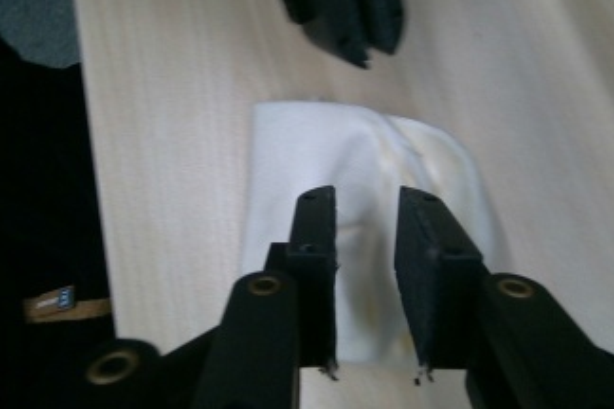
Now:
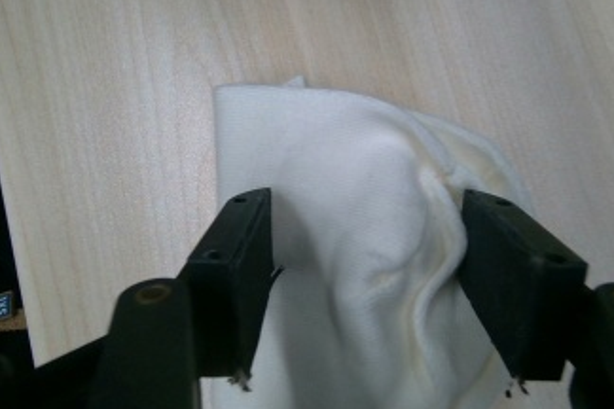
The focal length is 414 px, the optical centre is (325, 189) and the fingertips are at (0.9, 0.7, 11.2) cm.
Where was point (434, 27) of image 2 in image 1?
[430, 63]
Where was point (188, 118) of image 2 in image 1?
[238, 129]
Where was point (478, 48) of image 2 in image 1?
[463, 78]
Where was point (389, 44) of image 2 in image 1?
[396, 76]
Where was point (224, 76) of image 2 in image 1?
[268, 98]
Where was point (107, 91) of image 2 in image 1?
[180, 108]
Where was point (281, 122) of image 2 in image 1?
[297, 128]
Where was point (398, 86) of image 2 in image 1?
[403, 105]
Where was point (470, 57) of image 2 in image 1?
[457, 85]
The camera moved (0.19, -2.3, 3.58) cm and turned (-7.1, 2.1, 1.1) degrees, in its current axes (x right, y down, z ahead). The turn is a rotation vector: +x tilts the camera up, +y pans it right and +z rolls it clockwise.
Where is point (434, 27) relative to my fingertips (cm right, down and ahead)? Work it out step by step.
In image 1: (430, 63)
Lens distortion: small
Without the rotation = (430, 63) rotated by (7.1, -2.1, -1.1) degrees = (416, 4)
Shift in y = 4 − 27 = -23 px
Pixels from centre = 4 − 189 = -185 px
Depth = (focal length × move down − pixels from centre × move ahead) / shift = (414 × (-2.3) − (-185) × 3.58) / (-23) = (-952.2 − (-662.3)) / (-23) = -289.9 / (-23) = 12.6 cm
Right of the camera = (x − centre x) × depth / focal length = (434 − 325) × 12.6 / 414 = 3.3 cm
Down from the camera = (y − centre y) × depth / focal length = (27 − 189) × 12.6 / 414 = -4.9 cm
From the fingertips = (right, down, depth) − fingertips = (3.3, -4.9, 12.6) − (0.9, 0.7, 11.2) = (2.4, -5.6, 1.4) cm
Between the fingers? no
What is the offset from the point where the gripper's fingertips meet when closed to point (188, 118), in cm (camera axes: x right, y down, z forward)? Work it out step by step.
In image 1: (238, 129)
Lens distortion: small
Without the rotation = (238, 129) rotated by (7.1, -2.1, -1.1) degrees = (218, 77)
Shift in y = 77 − 118 = -41 px
Pixels from centre = 77 − 189 = -112 px
Depth = (focal length × move down − pixels from centre × move ahead) / shift = (414 × (-2.3) − (-112) × 3.58) / (-41) = (-952.2 − (-400.96)) / (-41) = -551.24 / (-41) = 13.4 cm
Right of the camera = (x − centre x) × depth / focal length = (188 − 325) × 13.4 / 414 = -4.4 cm
Down from the camera = (y − centre y) × depth / focal length = (118 − 189) × 13.4 / 414 = -2.3 cm
From the fingertips = (right, down, depth) − fingertips = (-4.4, -2.3, 13.4) − (0.9, 0.7, 11.2) = (-5.3, -3.0, 2.2) cm
Between the fingers? no
